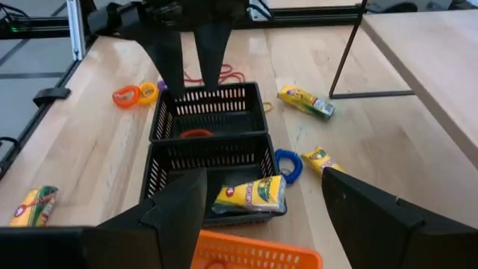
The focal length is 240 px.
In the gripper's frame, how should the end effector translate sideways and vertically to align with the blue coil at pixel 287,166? Move 5.7 centimeters to the right and 10.7 centimeters down.
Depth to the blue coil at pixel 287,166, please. It's about 34.6 centimeters away.
